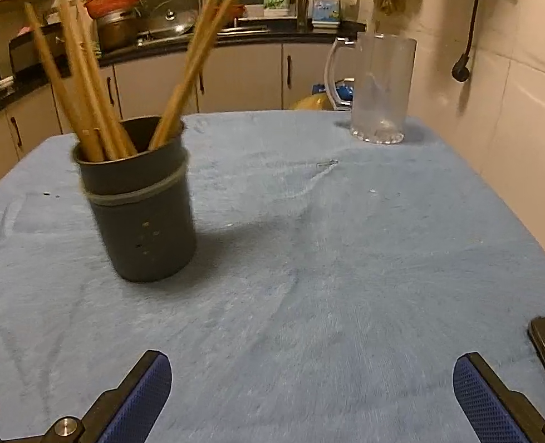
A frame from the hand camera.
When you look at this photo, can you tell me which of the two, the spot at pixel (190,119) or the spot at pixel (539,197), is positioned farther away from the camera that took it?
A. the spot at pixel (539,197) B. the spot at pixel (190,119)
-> B
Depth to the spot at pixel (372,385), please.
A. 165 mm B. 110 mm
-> A
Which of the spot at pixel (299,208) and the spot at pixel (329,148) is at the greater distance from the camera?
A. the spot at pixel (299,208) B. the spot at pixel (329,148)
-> B
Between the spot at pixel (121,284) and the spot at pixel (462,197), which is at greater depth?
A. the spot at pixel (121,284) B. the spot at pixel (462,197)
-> B
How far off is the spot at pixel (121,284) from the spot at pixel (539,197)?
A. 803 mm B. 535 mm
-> B
